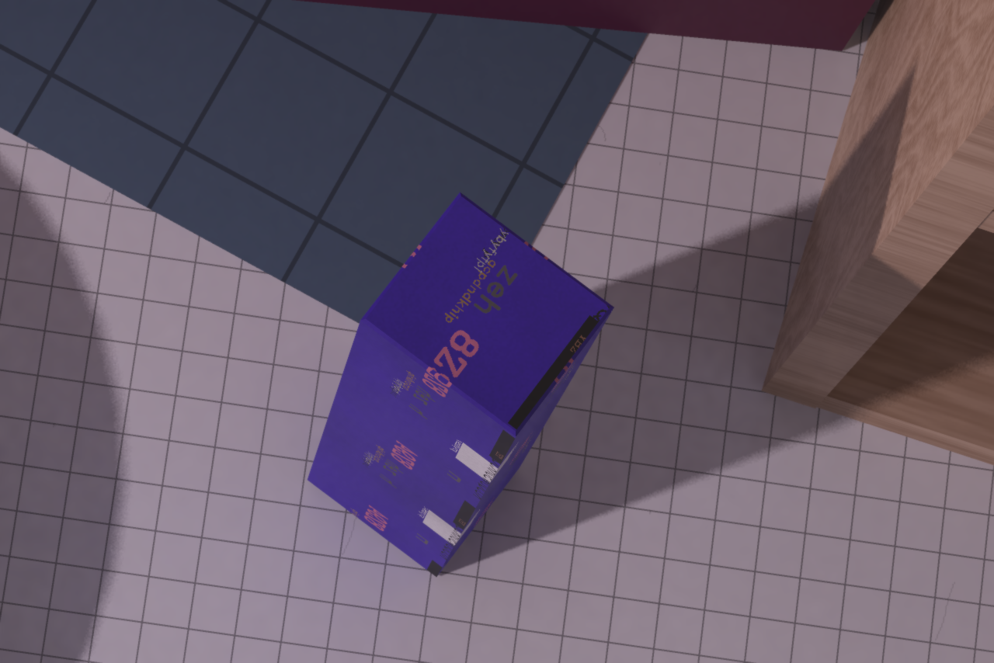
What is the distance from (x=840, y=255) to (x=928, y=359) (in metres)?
0.087

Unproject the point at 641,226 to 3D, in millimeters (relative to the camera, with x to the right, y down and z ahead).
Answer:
(39, -29, 1158)

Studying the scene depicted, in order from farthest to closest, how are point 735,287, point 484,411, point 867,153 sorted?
point 735,287 > point 867,153 > point 484,411

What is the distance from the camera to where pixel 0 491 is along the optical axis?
112.4 centimetres

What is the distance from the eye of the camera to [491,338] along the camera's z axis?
3.100 ft

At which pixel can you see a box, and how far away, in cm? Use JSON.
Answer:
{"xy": [452, 383], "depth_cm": 94.2}

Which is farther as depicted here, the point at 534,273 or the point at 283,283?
the point at 283,283

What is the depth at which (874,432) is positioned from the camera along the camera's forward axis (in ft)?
3.781

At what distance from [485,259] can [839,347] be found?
0.539 feet

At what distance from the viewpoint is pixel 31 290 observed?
113.7 cm

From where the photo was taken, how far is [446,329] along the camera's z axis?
0.944 meters

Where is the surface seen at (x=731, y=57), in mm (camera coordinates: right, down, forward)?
(64, -75, 1171)

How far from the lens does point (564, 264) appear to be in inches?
45.42

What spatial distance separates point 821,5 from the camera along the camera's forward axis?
1.135 meters

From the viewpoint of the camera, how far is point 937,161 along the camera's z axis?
93.2cm

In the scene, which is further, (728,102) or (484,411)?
(728,102)

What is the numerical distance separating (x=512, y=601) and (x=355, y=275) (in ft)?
0.320

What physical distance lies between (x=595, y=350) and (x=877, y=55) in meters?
0.109
